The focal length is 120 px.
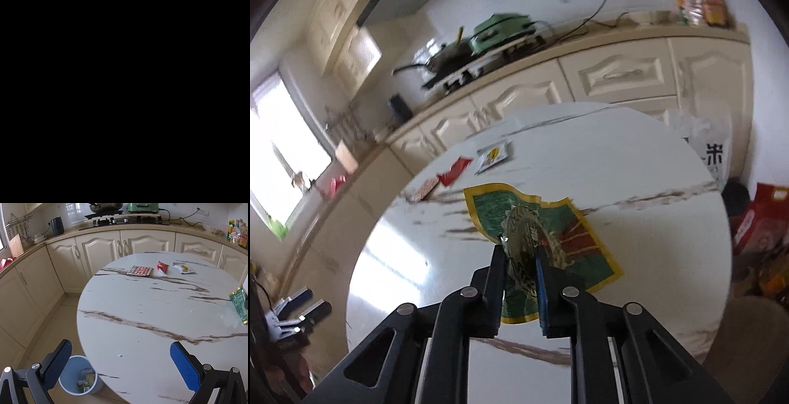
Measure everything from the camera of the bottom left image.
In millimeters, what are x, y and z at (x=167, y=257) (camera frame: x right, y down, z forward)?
(177, -186, 445)

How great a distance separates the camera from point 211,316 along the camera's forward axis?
0.215 meters

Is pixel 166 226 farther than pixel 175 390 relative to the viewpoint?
Yes

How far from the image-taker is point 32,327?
0.906 meters

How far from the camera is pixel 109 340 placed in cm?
20.3

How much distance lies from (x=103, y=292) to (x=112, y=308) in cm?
6.6

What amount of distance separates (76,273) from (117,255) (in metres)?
0.493

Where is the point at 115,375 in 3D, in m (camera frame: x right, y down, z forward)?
(-0.012, 0.108, 0.159)

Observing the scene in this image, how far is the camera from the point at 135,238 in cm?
81.6

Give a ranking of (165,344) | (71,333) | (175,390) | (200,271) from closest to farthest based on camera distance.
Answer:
(175,390)
(165,344)
(200,271)
(71,333)

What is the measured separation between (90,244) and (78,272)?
1.159 ft

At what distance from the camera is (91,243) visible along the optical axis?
907 millimetres

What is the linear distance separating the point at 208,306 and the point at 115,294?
0.229 metres

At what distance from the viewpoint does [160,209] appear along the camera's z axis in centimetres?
76.5

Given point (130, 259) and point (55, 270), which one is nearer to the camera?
point (130, 259)

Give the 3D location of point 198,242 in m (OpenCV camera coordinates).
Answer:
(0.565, -0.466, 0.695)

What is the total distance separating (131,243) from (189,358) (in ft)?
3.030

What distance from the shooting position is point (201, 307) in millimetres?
239

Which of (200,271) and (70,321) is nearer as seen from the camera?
(200,271)

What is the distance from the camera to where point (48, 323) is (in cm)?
113.0

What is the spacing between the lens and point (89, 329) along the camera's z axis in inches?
8.72

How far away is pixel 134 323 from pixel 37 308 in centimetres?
115.0

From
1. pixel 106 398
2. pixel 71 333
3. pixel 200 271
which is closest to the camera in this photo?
pixel 200 271
